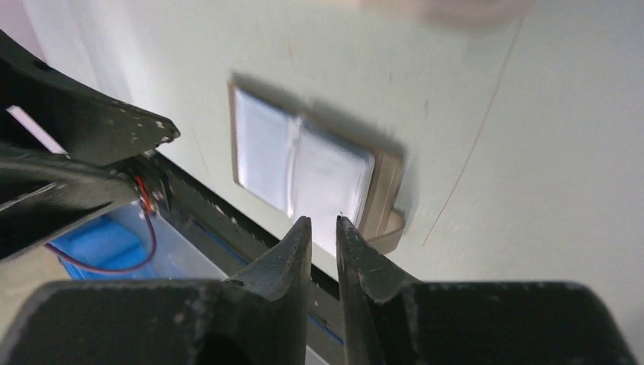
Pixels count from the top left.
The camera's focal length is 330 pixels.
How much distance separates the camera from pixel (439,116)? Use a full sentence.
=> The camera is separated from pixel (439,116) by 7 inches.
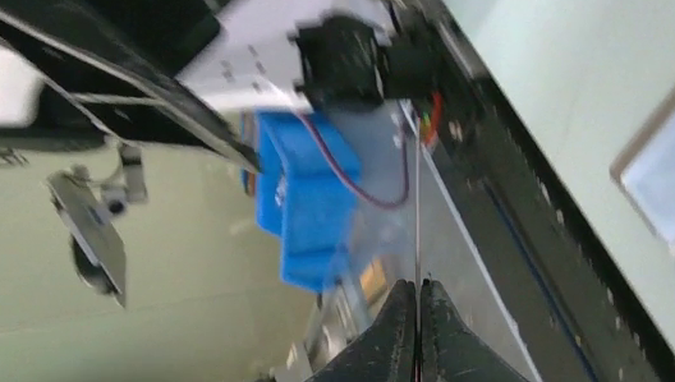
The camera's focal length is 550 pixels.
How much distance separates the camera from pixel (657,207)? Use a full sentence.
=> The camera is separated from pixel (657,207) by 13 inches.
